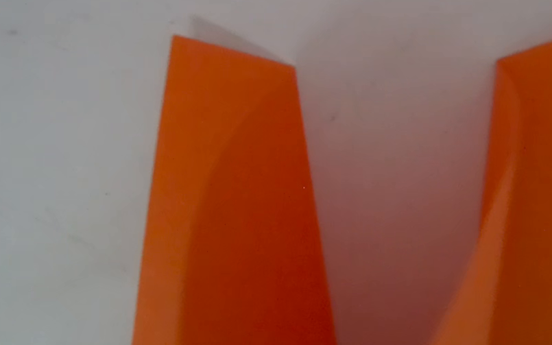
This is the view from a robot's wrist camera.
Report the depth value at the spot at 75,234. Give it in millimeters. 103 millimeters
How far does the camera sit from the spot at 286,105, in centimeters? 8.5 centimeters
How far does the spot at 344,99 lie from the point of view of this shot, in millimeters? 83 millimeters
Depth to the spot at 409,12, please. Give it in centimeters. 7.6 centimeters
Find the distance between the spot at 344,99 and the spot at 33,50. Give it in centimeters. 5.7 centimeters
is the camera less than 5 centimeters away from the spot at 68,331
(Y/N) N
